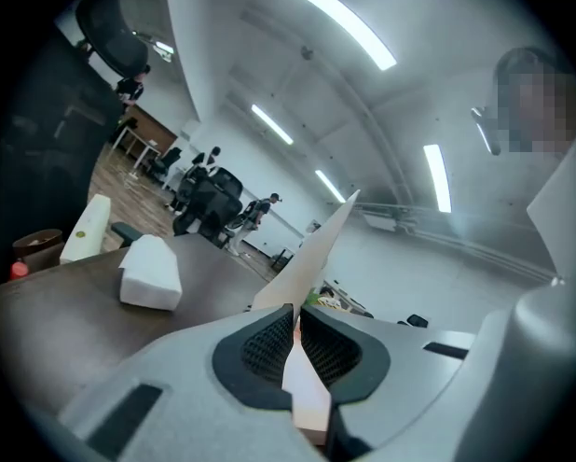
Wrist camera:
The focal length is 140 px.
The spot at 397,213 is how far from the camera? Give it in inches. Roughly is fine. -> ~113 in
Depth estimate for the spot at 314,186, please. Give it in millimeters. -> ~4865 mm
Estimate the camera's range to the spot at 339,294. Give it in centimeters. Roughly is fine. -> ~252 cm
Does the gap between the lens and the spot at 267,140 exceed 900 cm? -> nope
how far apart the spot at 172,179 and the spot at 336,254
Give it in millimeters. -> ~5504 mm
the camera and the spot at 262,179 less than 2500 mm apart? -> nope
